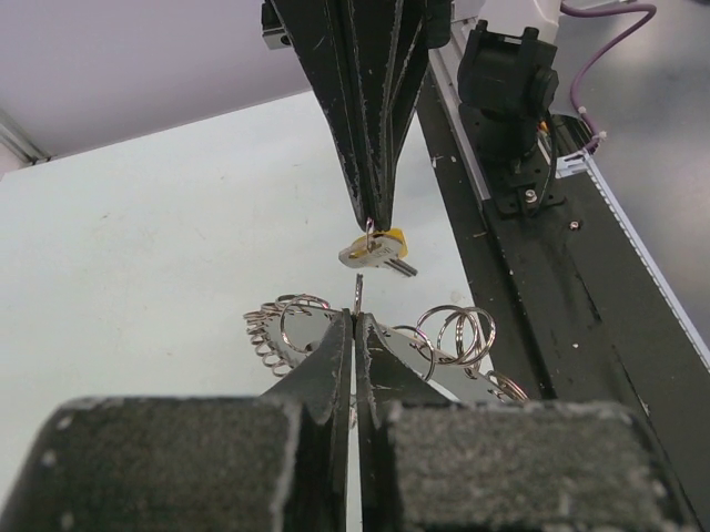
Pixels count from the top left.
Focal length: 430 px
I need to know: is the surface at (16, 300) over 100 centimetres from the camera?
Answer: No.
what is distance of the surface at (685, 93) to the camera
Answer in a sentence.
Answer: In camera coordinates, the surface at (685, 93) has a depth of 51.1 centimetres.
Looking at this photo, what's the depth of the surface at (579, 247)? Answer in a sentence.
Answer: The estimated depth of the surface at (579, 247) from the camera is 42.6 centimetres.
Check: the surface at (237, 284) nearer than 30 centimetres to camera?
Answer: No.
Is the surface at (204, 58) less than 100 centimetres from the camera?
Answer: Yes.
Distance of the surface at (67, 208) from the lens? Answer in a sentence.
Answer: The depth of the surface at (67, 208) is 64.6 centimetres.
Tell me the distance between the camera and the surface at (2, 226). Answer in a sentence.
Answer: The z-distance from the camera to the surface at (2, 226) is 65.4 centimetres.
